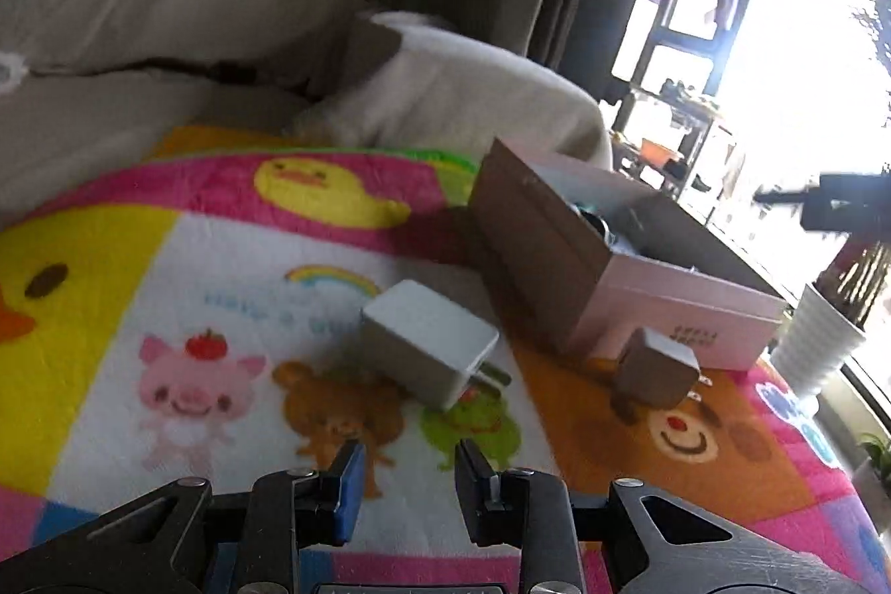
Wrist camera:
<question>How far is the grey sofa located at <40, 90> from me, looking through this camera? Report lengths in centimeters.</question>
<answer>That's 63.7 cm.</answer>
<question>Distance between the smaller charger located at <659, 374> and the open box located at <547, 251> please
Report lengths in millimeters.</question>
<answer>It comes to 100 mm.</answer>
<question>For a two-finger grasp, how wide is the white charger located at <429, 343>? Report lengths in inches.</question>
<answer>Around 2.2 in, I'd say.</answer>
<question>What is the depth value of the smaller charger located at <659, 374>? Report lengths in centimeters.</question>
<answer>Estimated at 24.7 cm.</answer>
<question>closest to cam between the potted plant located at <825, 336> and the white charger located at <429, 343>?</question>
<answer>The white charger, it seems.</answer>
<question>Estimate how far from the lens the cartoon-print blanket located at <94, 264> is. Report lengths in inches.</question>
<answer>8.6 in or so.</answer>
